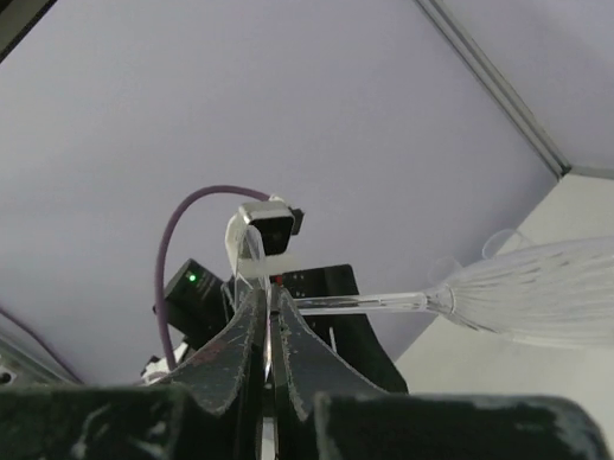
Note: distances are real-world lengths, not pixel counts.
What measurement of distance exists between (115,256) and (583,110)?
899 mm

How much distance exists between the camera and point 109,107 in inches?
31.46

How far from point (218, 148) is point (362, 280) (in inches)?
15.99

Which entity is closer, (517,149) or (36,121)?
(36,121)

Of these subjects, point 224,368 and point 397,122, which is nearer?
point 224,368

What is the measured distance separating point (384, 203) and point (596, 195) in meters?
0.396

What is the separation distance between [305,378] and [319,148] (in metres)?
0.854

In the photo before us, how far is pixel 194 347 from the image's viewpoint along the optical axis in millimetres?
433

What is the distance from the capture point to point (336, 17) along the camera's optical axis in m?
0.864

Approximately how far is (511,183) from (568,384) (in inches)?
19.01

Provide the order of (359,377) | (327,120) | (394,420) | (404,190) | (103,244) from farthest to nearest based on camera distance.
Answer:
1. (404,190)
2. (327,120)
3. (103,244)
4. (359,377)
5. (394,420)

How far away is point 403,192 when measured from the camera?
3.210 feet

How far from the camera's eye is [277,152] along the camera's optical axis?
2.927 feet

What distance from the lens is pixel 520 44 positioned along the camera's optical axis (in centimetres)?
83.5

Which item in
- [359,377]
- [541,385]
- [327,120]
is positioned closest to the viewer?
[359,377]

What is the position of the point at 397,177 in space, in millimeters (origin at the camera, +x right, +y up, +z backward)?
(185, 108, -968)

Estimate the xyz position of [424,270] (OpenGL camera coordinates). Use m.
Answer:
(0.257, -0.090, -1.032)

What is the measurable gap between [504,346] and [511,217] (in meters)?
0.350

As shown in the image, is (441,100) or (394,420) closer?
(394,420)

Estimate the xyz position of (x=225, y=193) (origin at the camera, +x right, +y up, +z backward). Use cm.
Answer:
(-15.6, 6.9, -88.2)

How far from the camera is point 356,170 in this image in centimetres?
94.1

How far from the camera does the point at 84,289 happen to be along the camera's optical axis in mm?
855

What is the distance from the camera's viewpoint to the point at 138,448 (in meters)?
0.030
